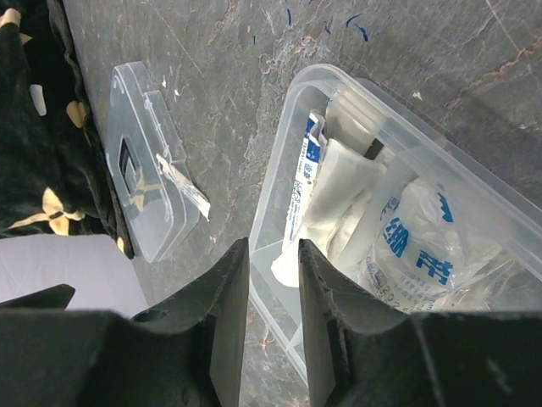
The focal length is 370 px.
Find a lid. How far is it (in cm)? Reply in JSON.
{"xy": [160, 214], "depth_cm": 44.4}
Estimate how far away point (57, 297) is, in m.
0.31
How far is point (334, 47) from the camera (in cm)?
15.3
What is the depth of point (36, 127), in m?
0.54
